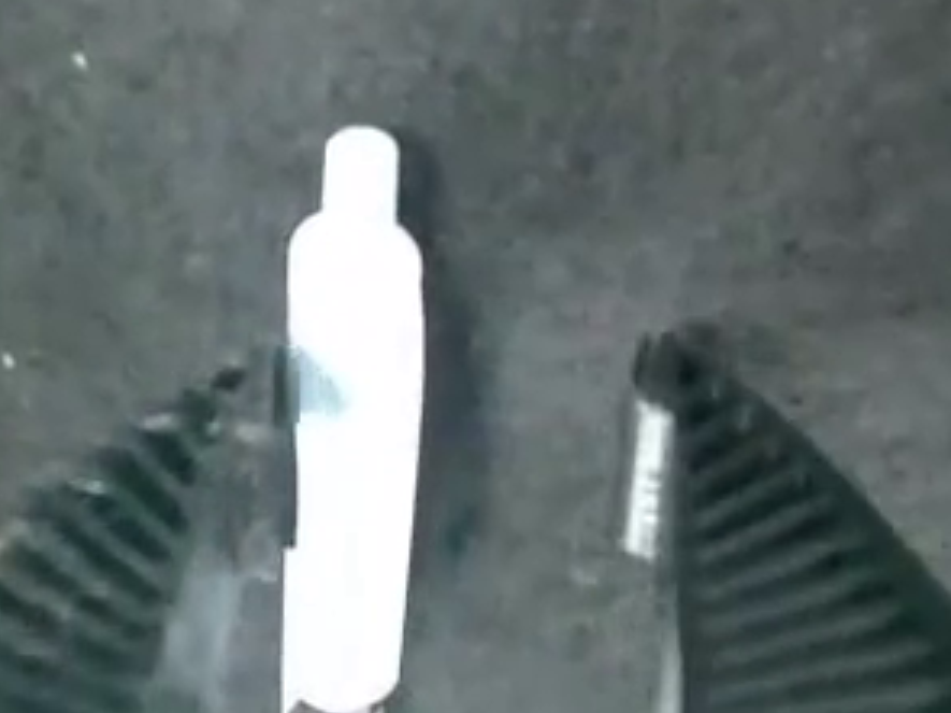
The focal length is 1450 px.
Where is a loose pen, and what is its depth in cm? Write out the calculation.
Pixel: (356, 475)
Opposite edges: (285, 557), (410, 560)
Size in pixels = √((410 − 285)² + (560 − 557)²) = 125 px
Physical size ≈ 1.2 cm
Depth = focal length × physical size / size in pixels = 1450 × 1.2 / 125 = 13.9 cm
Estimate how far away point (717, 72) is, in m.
0.113
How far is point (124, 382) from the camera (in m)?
0.135
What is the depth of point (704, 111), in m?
0.115
